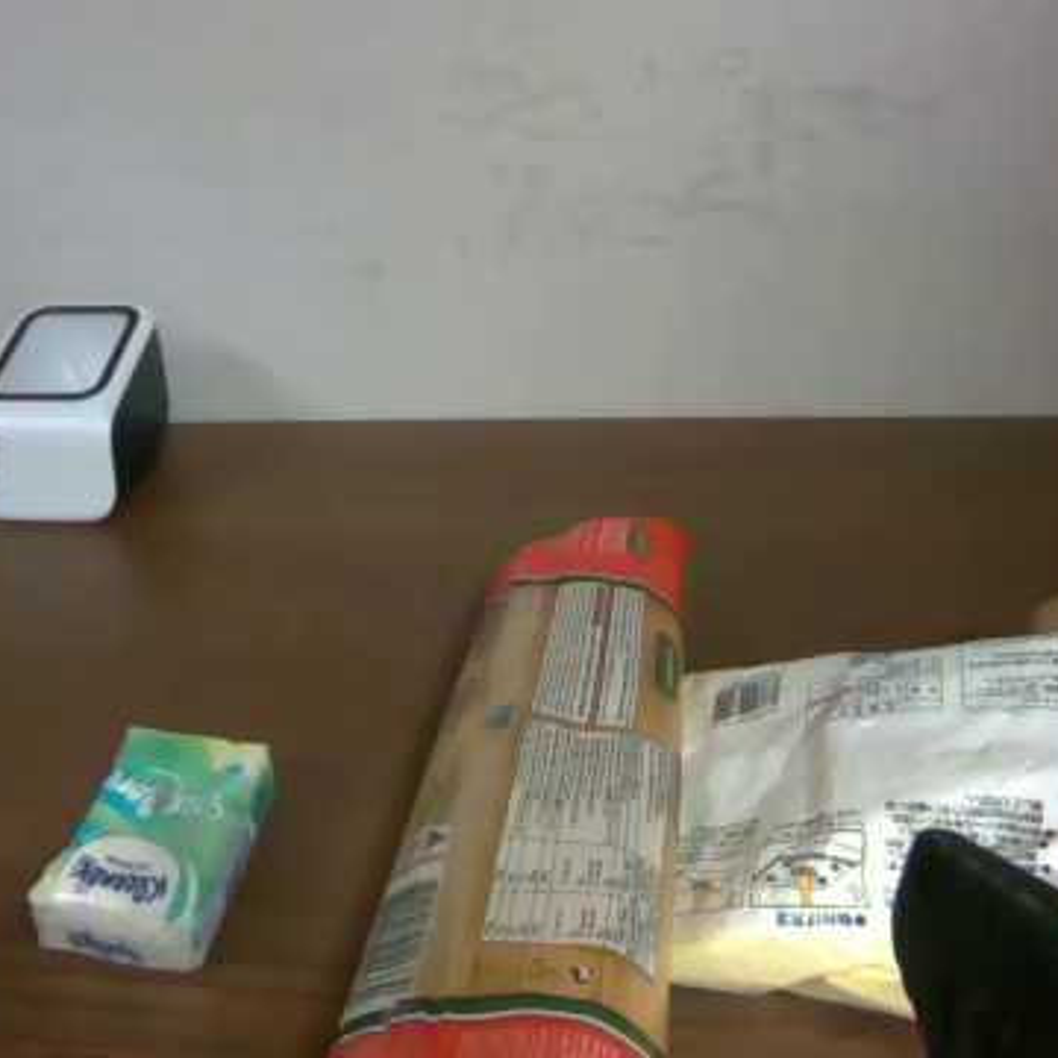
Question: How wide does the small green tissue pack at pixel (127, 897) measure, in mm?
Answer: The breadth of the small green tissue pack at pixel (127, 897) is about 50 millimetres.

Question: Compute the real length of the small green tissue pack at pixel (127, 897). (in mm)
Answer: The physical length of the small green tissue pack at pixel (127, 897) comes to roughly 74 millimetres.

Question: Compare the depth of the white barcode scanner at pixel (63, 424) and the small green tissue pack at pixel (127, 897); which is closer to the camera?
Answer: Looking at the white barcode scanner at pixel (63, 424) and the small green tissue pack at pixel (127, 897), the camera sits closer to the small green tissue pack.

